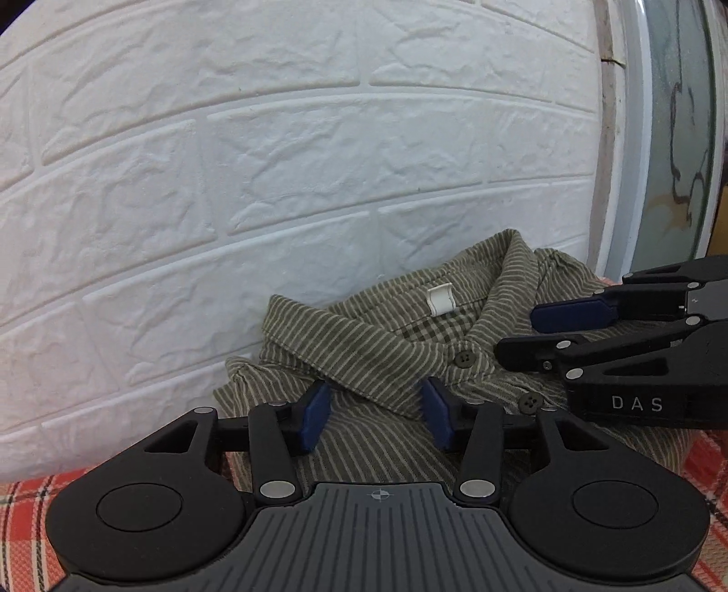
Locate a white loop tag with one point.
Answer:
[440,298]

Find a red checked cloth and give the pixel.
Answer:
(27, 514)

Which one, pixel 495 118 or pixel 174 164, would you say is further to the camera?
pixel 495 118

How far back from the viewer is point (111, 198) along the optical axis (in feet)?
0.40

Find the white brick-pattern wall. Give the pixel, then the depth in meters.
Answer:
[273, 160], 0.162 meters

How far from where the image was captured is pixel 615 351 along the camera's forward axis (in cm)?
11.1

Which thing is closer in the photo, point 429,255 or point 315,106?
point 315,106

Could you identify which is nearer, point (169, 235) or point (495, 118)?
point (169, 235)

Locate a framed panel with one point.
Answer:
[673, 137]

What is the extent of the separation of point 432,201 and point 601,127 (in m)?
0.28

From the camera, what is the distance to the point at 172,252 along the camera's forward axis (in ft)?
0.50

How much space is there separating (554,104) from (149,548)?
37.8cm

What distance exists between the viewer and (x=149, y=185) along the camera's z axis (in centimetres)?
13.3

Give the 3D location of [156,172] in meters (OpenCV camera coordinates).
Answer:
(-0.108, -0.066, 0.132)

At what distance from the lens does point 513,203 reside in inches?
10.63

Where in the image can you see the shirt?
[364, 345]

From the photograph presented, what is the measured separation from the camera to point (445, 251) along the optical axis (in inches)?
9.85

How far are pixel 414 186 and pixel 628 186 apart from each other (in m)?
0.32

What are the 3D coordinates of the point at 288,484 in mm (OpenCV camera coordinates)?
(-18, 37, 62)

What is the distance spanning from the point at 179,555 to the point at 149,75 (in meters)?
0.18

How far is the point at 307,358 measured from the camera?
0.15 m

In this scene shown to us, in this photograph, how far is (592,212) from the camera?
0.35m
